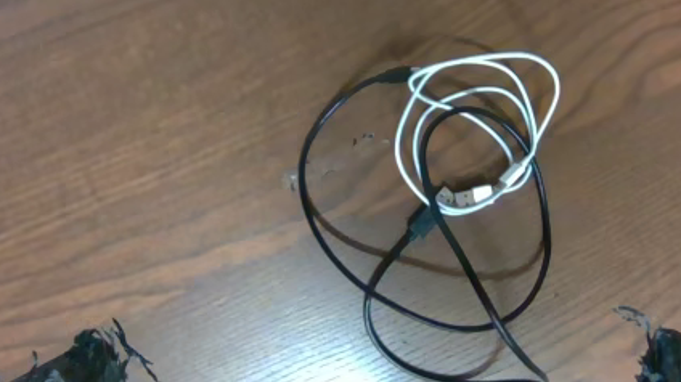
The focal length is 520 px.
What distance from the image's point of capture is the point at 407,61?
0.371 metres

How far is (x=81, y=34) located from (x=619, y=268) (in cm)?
42.5

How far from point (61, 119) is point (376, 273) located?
25.0cm

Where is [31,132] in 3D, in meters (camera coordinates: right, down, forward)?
(-0.218, -0.041, 0.379)

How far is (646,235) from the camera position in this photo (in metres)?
0.377

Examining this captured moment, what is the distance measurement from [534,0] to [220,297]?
1.025 feet

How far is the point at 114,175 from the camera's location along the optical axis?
0.380m

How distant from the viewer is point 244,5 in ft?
1.214

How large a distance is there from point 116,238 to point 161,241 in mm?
32

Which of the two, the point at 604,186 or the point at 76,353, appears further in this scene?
the point at 604,186

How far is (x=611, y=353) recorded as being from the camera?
0.384 meters

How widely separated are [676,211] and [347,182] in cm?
24.8

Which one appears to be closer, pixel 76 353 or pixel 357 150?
pixel 76 353

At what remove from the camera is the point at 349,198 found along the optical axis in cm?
37.9

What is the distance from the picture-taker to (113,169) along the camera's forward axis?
1.247 ft

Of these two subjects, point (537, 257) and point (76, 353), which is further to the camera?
point (537, 257)

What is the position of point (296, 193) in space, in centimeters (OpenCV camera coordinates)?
(-3.1, 0.2, 37.9)

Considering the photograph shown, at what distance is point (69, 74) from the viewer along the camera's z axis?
0.376 metres

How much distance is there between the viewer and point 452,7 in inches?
14.47

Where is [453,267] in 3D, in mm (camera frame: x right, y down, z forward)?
(84, 56, 381)

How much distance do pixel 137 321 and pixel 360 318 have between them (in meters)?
0.163
